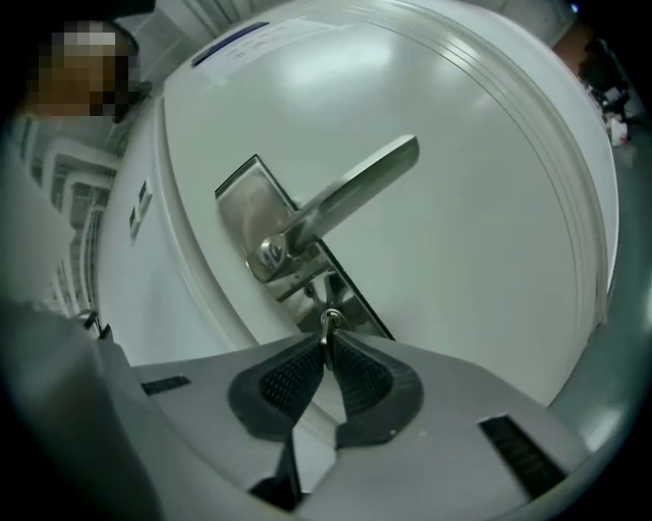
In terms of distance to the camera, between pixel (194, 167) and the lock plate located at (245, 203) the larger belongs to pixel (194, 167).
From the viewpoint of this photo, pixel (352, 142) is 0.13 meters away.
In camera coordinates, pixel (236, 206) has a depth of 0.14 meters.
The distance of pixel (194, 167) from the lock plate located at (245, 203) is about 0.14 meters.
Measured from the camera, pixel (309, 116) is 0.14 meters away.
When pixel (262, 123) and pixel (462, 243) are compared by distance to the camera, the closer is pixel (462, 243).
